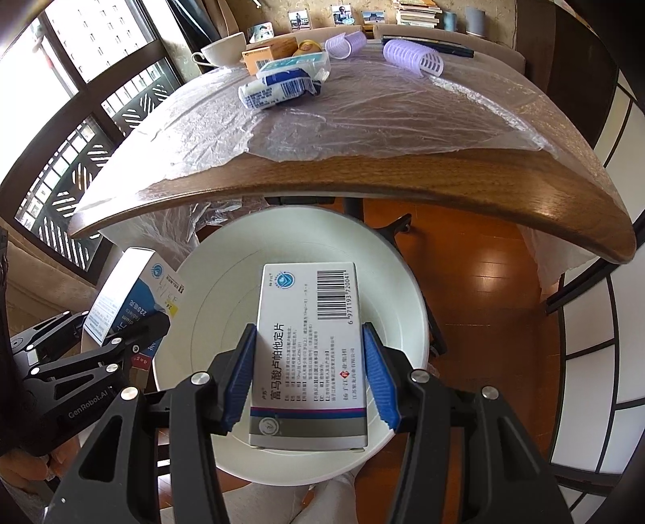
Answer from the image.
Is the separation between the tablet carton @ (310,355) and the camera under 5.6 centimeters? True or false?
false

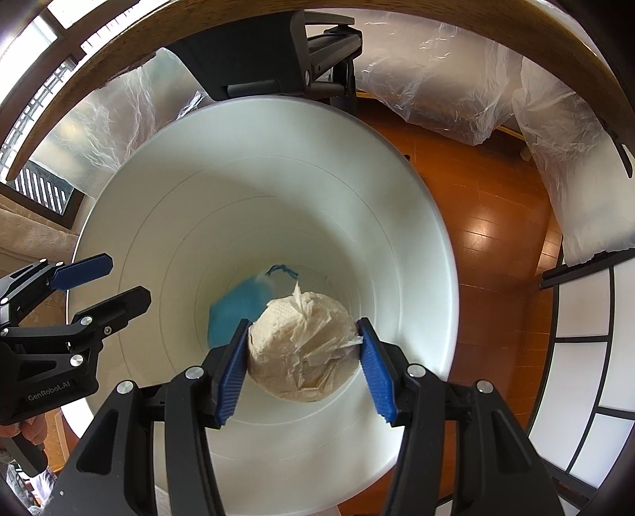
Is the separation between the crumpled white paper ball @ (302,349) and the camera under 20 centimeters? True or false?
true

